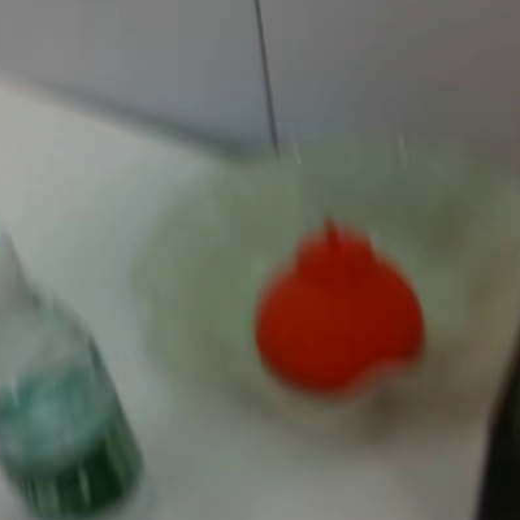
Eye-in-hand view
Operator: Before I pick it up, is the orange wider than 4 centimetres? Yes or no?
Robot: Yes.
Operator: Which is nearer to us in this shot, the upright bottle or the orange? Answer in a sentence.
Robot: The upright bottle is closer to the camera.
